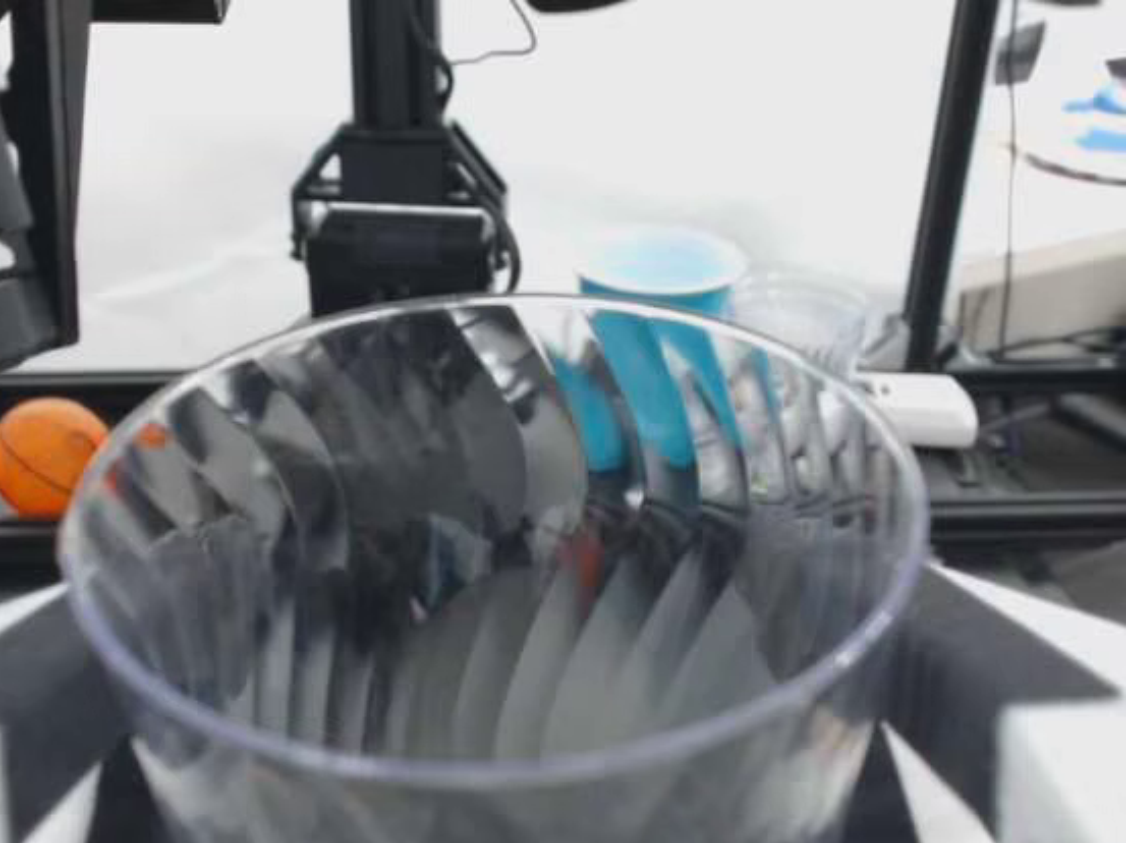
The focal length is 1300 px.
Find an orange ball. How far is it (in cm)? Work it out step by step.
Pixel: (47, 438)
Edges: (9, 504), (68, 399)
Size in pixels = sqrt((68 - 9)^2 + (504 - 399)^2) = 120 px
Physical size: about 6.1 cm
Depth = focal length * physical size / size in pixels = 1300 * 6.1 / 120 = 66.1 cm
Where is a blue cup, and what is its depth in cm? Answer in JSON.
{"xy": [666, 265], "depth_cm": 70.2}
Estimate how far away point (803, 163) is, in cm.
81.2
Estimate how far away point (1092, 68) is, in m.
1.391
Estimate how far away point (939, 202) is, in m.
0.752
